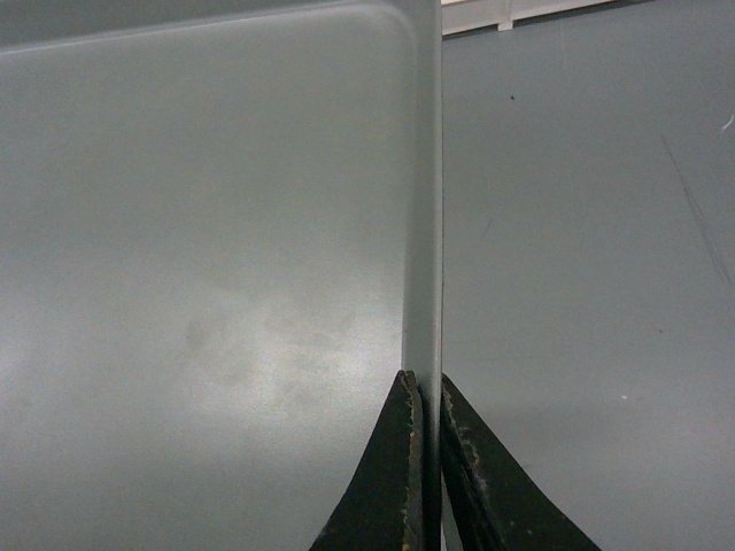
Is point column 122, row 68 nearer to the point the photo was taken from than point column 68, row 528?
A: No
B: Yes
Answer:
A
Please identify which of point column 394, row 439 and point column 395, row 33 is nearest the camera.
A: point column 394, row 439
B: point column 395, row 33
Answer:
A
Estimate the distance from the camera to point column 303, row 142.
A: 232 mm
B: 137 mm
C: 81 mm
Answer:
B
Is the camera more than 70 mm away from point column 123, row 467?
A: No
B: Yes
Answer:
B
Please compute the straight-line distance between point column 122, row 68 and point column 303, row 142.
A: 408 mm
B: 186 mm
C: 84 mm
D: 896 mm
Answer:
C
Can you tell how far point column 364, row 386 is from the camera?
A: 157 mm
B: 107 mm
Answer:
B
Distance from point column 68, row 528 to point column 394, row 439?
A: 65 mm
B: 100 mm
Answer:
B
